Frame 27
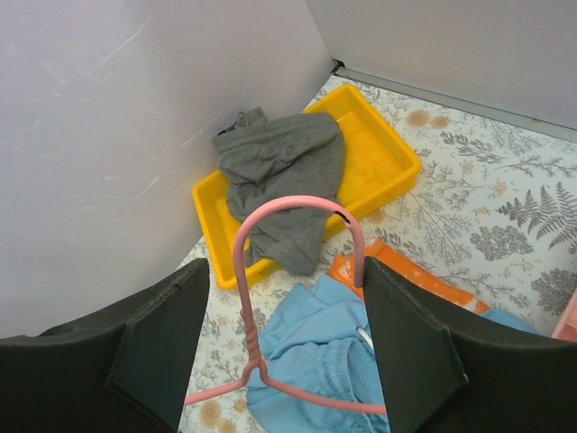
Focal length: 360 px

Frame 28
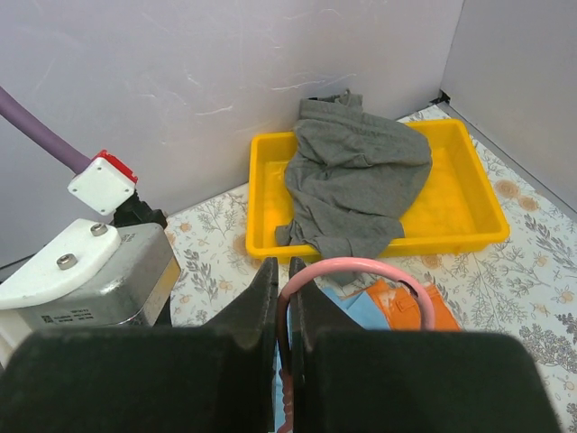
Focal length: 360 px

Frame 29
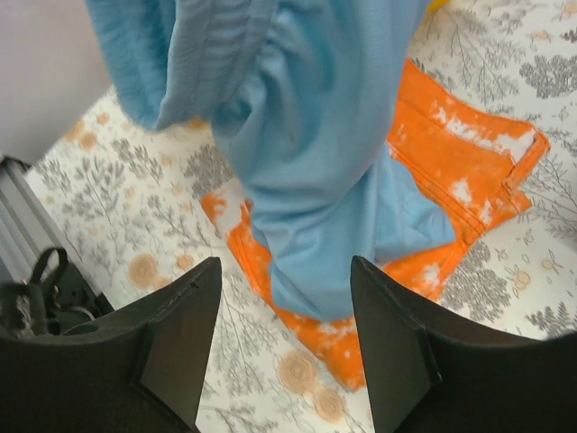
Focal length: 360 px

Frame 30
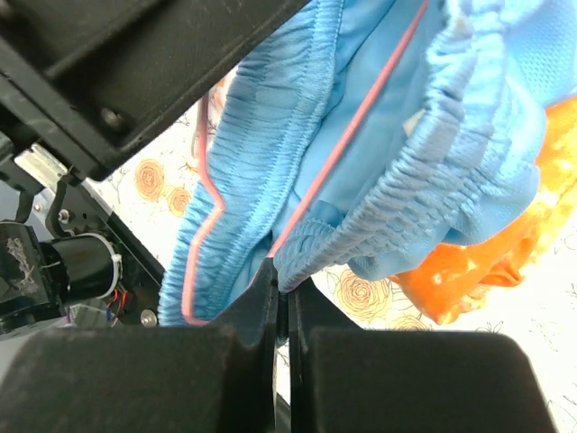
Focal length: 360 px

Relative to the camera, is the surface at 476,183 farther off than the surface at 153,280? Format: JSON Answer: {"estimate": false}
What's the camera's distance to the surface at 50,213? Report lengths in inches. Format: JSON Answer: {"estimate_in": 14.9}
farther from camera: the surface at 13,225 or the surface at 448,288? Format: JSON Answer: {"estimate": "surface at 13,225"}
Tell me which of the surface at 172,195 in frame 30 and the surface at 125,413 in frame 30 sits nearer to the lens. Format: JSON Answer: {"estimate": "surface at 125,413 in frame 30"}
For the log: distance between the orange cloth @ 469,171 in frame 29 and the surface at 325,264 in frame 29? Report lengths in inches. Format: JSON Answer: {"estimate_in": 6.0}
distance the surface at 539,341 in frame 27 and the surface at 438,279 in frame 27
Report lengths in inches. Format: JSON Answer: {"estimate_in": 17.2}
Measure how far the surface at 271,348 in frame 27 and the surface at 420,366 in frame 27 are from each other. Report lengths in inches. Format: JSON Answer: {"estimate_in": 18.0}
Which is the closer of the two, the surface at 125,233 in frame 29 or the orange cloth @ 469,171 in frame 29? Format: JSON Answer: {"estimate": "orange cloth @ 469,171 in frame 29"}
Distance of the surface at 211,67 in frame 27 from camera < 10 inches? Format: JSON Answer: {"estimate": false}
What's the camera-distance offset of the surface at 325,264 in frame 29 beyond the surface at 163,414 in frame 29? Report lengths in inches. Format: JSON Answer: {"estimate_in": 8.5}
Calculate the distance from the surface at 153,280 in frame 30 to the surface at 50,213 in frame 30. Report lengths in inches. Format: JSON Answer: {"estimate_in": 6.0}
